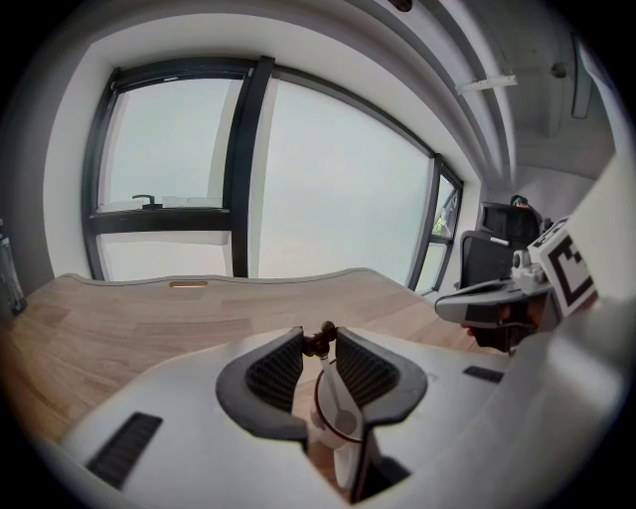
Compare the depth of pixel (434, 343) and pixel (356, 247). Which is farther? The more distant is pixel (356, 247).
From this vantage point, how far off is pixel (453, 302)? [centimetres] Roughly 13.6 centimeters.
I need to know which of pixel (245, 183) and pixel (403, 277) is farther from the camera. The farther one is pixel (403, 277).
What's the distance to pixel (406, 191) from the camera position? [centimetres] That's 117.8 centimeters.
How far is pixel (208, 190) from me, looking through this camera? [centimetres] Roughly 61.5 centimeters from the viewpoint.
